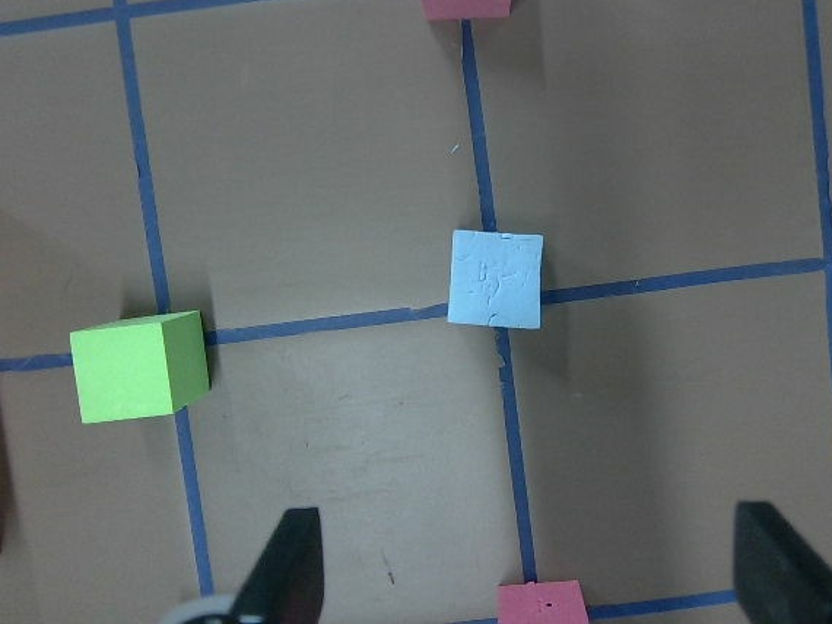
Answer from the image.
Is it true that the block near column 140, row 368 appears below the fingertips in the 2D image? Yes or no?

no

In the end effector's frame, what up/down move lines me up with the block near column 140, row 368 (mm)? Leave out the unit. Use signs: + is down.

32

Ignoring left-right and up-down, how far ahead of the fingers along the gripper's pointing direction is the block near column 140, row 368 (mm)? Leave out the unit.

269

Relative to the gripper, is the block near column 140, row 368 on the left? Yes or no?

yes

